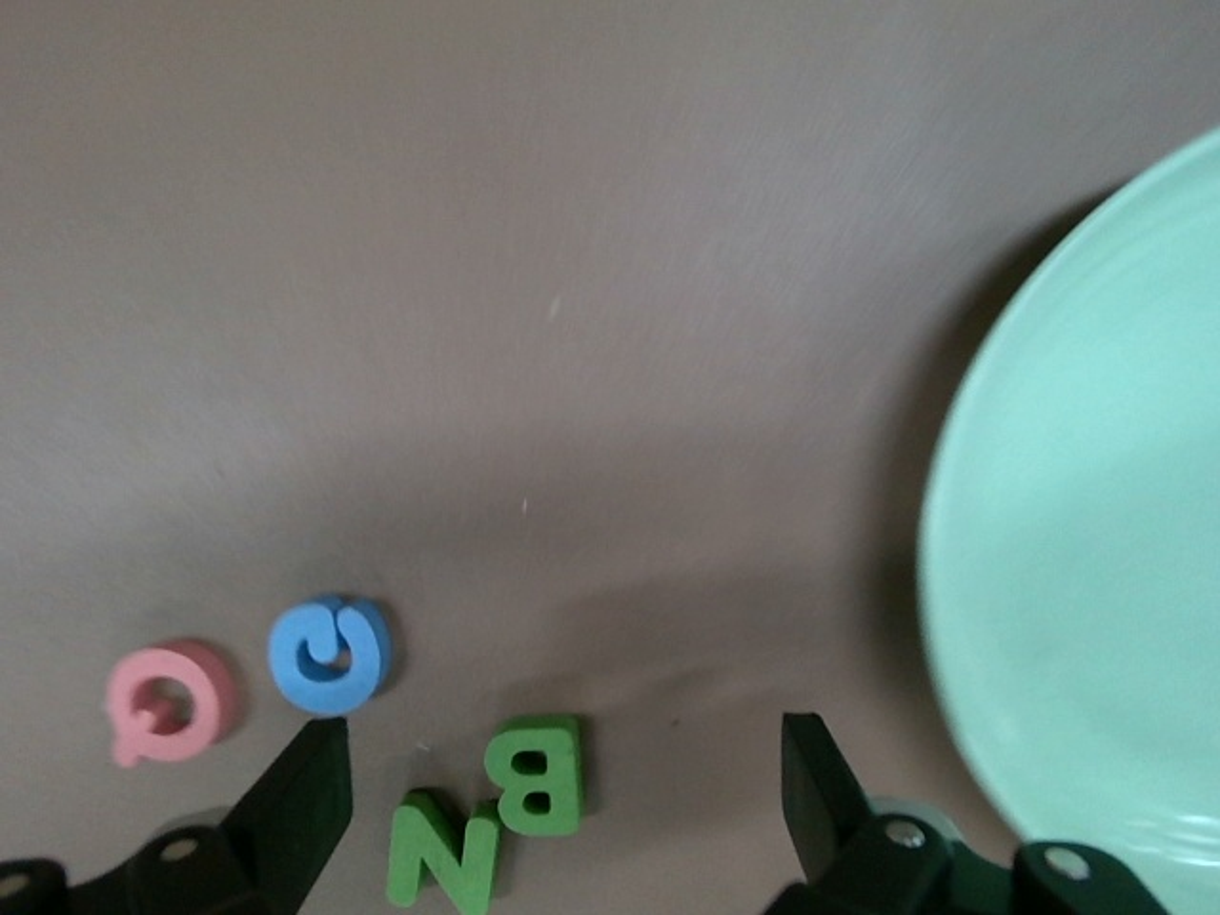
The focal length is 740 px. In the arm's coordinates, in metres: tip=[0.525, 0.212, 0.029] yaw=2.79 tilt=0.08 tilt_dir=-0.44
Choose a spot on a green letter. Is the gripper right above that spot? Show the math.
Green letter: pixel (530, 761)
Where the gripper would land: (584, 663)
Error right in the picture ≈ -0.015 m
Error up in the picture ≈ -0.028 m
Picture right, in the arm's axes = (cos(yaw), sin(yaw)) = (cos(2.79), sin(2.79)) = (-0.939, 0.344)
Picture up, in the arm's axes = (-sin(yaw), cos(yaw)) = (-0.344, -0.939)
Move = error right × picture right + error up × picture up = -0.015 × (-0.939, 0.344) + (-0.028) × (-0.344, -0.939) = (0.024, 0.021) m
New position = tip + move = (0.525, 0.212) + (0.024, 0.021) = (0.549, 0.233) m
Distance to move = √(0.024² + 0.021²) = 0.032 m
Lined up (within 0.02 m)? 0.032 ≥ 0.02, so no
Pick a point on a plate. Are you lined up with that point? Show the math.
Plate: pixel (1070, 528)
Where the gripper would land: (584, 663)
Error right in the picture ≈ 0.125 m
Error up in the picture ≈ 0.037 m
Picture right, in the arm's axes = (cos(yaw), sin(yaw)) = (cos(2.79), sin(2.79)) = (-0.939, 0.344)
Picture up, in the arm's axes = (-sin(yaw), cos(yaw)) = (-0.344, -0.939)
Move = error right × picture right + error up × picture up = 0.125 × (-0.939, 0.344) + 0.037 × (-0.344, -0.939) = (-0.130, 0.008) m
New position = tip + move = (0.525, 0.212) + (-0.130, 0.008) = (0.395, 0.220) m
Distance to move = √((-0.130)² + 0.008²) = 0.130 m
Lined up (within 0.02 m)? 0.130 ≥ 0.02, so no
